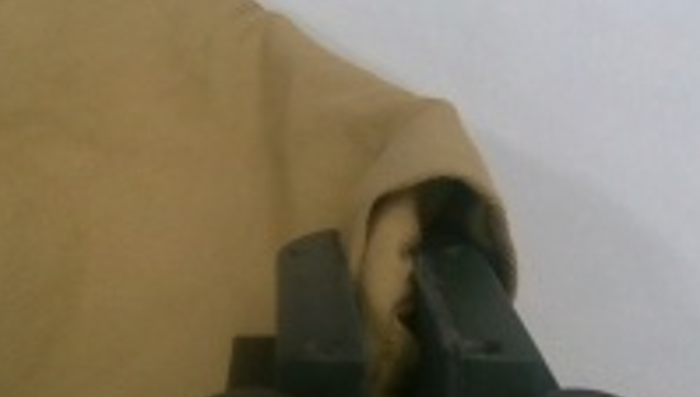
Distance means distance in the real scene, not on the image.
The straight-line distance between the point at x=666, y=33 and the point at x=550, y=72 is 3 cm.
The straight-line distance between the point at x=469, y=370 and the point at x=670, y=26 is 15 cm.
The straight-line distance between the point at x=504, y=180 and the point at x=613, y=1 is 6 cm.
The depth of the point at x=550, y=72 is 19 cm.
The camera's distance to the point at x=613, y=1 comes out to 20 cm.
